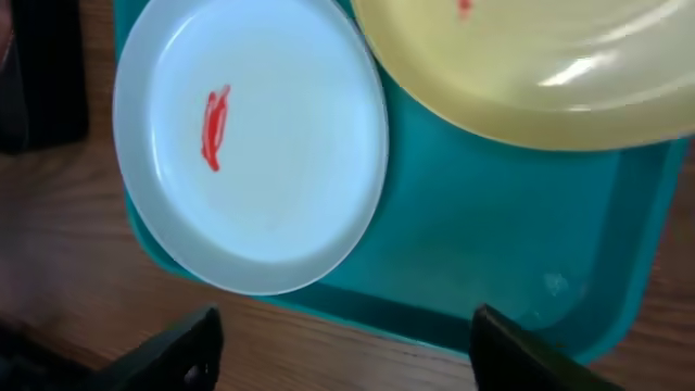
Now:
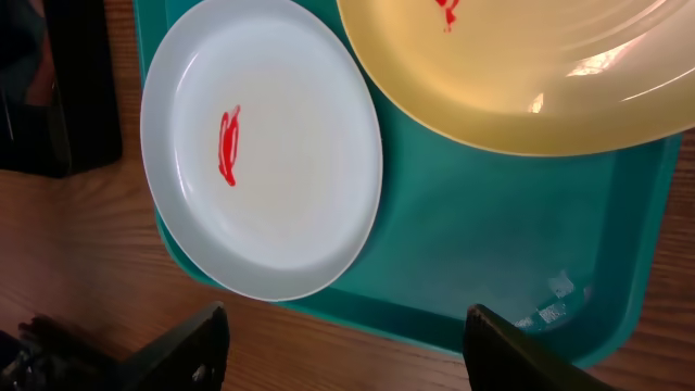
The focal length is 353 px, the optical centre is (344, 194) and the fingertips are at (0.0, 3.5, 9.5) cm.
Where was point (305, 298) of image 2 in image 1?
[292, 292]
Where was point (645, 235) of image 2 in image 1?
[646, 235]
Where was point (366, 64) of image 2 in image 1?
[376, 44]
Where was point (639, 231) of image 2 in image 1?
[639, 231]
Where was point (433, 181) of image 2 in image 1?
[435, 173]
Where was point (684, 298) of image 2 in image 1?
[675, 298]
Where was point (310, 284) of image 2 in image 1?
[297, 278]
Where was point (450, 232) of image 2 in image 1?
[448, 227]
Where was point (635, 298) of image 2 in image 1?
[633, 297]
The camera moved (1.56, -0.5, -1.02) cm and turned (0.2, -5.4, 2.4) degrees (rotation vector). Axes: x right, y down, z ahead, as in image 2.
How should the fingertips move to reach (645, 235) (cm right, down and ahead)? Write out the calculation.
In image 1: (646, 235)
Lens distortion: small
Corrected for the turn = (646, 235) rotated by (-0.2, 5.4, -2.4) degrees = (711, 226)
Disparity in x = 711 - 645 = 66 px
Pixels from centre = 711 - 344 = 367 px
Depth = (focal length × move right - pixels from centre × move ahead) / disparity = (353 × 1.56 - 367 × (-1.02)) / 66 = (550.68 - (-374.34)) / 66 = 925.02 / 66 = 14.0 cm
Right of the camera ≈ 12.1 cm
Down from the camera ≈ 1.6 cm
Offset = (right, down, depth) - fingertips = (12.1, 1.6, 14.0) - (0.0, 3.5, 9.5) = (12.1, -1.9, 4.5) cm
Between the fingers? no
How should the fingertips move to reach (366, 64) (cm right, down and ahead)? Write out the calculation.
In image 1: (376, 44)
Lens distortion: small
Corrected for the turn = (376, 44) rotated by (-0.2, 5.4, -2.4) degrees = (403, 42)
Disparity in x = 403 - 366 = 37 px
Pixels from centre = 403 - 344 = 59 px
Depth = (focal length × move right - pixels from centre × move ahead) / disparity = (353 × 1.56 - 59 × (-1.02)) / 37 = (550.68 - (-60.18)) / 37 = 610.86 / 37 = 16.5 cm
Right of the camera = (x - centre x) × depth / focal length = (366 - 344) × 16.5 / 353 = 1.0 cm
Down from the camera = (y - centre y) × depth / focal length = (64 - 194) × 16.5 / 353 = -6.1 cm
Offset = (right, down, depth) - fingertips = (1.0, -6.1, 16.5) - (0.0, 3.5, 9.5) = (1.0, -9.6, 7.0) cm
Between the fingers? no
